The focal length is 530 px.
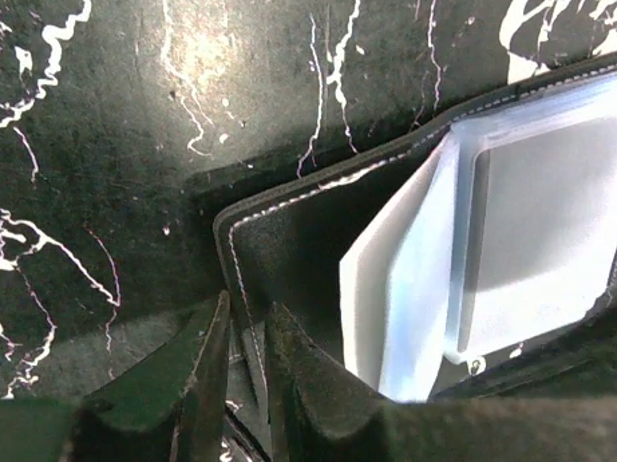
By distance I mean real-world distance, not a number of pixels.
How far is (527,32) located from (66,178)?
132 mm

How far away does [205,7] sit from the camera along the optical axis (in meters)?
0.114

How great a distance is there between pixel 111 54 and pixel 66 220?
1.66 inches

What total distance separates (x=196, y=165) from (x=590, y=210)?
5.31 inches

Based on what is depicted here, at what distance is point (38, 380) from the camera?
14.5 centimetres

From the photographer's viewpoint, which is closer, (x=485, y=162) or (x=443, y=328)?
(x=485, y=162)

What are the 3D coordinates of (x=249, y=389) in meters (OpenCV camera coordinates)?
(-0.021, 0.055, 0.182)

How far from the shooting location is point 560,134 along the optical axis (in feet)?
0.526

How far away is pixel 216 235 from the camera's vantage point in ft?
0.457

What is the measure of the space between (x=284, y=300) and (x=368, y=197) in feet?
0.129

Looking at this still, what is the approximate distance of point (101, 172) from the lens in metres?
0.122

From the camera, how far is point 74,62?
10.8 centimetres

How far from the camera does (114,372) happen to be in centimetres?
15.6

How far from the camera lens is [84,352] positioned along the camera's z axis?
0.147 metres

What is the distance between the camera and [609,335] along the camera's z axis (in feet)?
0.414

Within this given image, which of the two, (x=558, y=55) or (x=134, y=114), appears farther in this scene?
(x=558, y=55)

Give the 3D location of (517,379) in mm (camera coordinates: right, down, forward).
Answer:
(50, 36, 132)

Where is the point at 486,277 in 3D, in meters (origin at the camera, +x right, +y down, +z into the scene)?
(0.059, 0.016, 0.181)

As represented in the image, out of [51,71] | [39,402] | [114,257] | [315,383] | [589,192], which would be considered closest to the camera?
[39,402]

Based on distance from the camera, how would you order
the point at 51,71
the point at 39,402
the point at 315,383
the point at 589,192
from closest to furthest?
the point at 39,402 < the point at 315,383 < the point at 51,71 < the point at 589,192

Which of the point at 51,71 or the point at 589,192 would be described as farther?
the point at 589,192

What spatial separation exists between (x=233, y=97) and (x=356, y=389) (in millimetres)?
77

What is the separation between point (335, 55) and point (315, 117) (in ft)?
0.053
